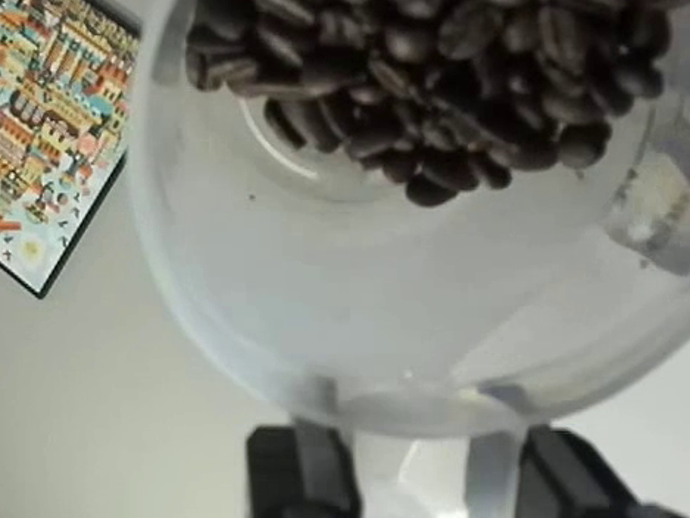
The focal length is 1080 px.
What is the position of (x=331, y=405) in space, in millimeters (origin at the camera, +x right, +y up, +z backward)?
(-2, -21, -157)

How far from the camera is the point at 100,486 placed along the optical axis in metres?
2.471

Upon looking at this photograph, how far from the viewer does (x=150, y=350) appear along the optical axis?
94.26 inches

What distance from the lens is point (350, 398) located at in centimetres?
15.9

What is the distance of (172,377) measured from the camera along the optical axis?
2.389 m

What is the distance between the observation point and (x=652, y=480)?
191.8cm

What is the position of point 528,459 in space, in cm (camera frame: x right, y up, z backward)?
(2.6, -2.9, -15.5)

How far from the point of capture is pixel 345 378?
0.533 ft

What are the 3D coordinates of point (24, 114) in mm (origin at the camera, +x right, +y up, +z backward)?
(-728, 330, -2411)

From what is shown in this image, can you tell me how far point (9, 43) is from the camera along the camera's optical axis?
2.398 metres

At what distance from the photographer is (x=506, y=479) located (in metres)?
0.166

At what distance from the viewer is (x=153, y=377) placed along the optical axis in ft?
7.875
